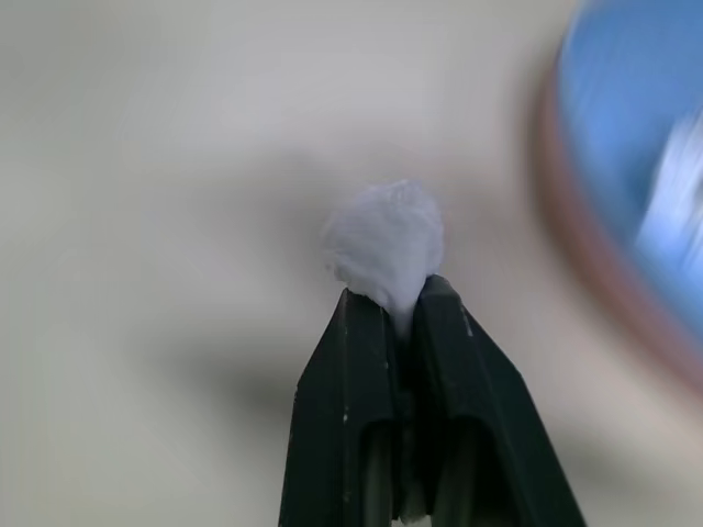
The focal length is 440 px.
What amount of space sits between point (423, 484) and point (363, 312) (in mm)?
28

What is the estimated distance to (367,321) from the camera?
0.069 m

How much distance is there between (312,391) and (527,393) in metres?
0.031

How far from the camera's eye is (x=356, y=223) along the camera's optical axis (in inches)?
3.19

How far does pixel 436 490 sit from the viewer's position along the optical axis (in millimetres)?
63

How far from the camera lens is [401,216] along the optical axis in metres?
0.080

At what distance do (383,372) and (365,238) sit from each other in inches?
1.04

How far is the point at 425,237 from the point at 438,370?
2.6cm

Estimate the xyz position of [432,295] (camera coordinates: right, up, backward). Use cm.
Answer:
(1.5, -0.5, -7.3)

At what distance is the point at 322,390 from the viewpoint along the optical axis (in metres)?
0.062

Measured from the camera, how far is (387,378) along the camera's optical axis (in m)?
0.061

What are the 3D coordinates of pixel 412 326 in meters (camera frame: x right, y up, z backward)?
(0.011, -0.010, -0.072)

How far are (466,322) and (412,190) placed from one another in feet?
0.105

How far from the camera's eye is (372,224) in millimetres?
80

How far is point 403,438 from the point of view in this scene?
0.064 meters

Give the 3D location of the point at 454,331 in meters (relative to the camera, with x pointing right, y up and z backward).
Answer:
(0.017, -0.010, -0.067)

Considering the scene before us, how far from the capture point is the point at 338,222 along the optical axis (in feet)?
0.284
